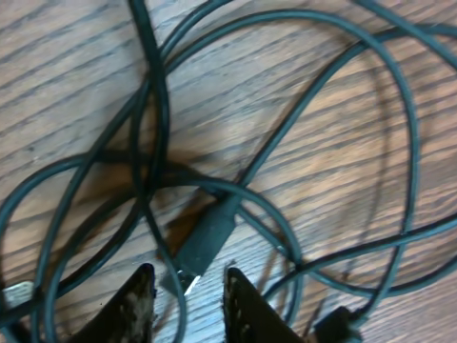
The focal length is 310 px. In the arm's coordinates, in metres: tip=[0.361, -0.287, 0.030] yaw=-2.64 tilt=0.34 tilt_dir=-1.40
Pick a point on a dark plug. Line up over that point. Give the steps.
Dark plug: at (208, 237)
Spot straight below the gripper: (184, 249)
Offset right in the image ~ 0.010 m
Offset up in the image ~ 0.005 m
Image right, in the arm's axes = (cos(yaw), sin(yaw)) = (cos(-2.64), sin(-2.64)) = (-0.877, -0.481)
Image up, in the arm's axes = (-sin(yaw), cos(yaw)) = (0.481, -0.877)
Move = offset right * image right + offset up * image up = 0.010 * (-0.877, -0.481) + 0.005 * (0.481, -0.877) = (-0.006, -0.009) m
Target = tip + move = (0.361, -0.287) + (-0.006, -0.009) = (0.355, -0.296) m
Length of the move = sqrt((-0.006)**2 + (-0.009)**2) = 0.011 m
Already lined up (within 0.02 m)? 0.011 < 0.02, so yes
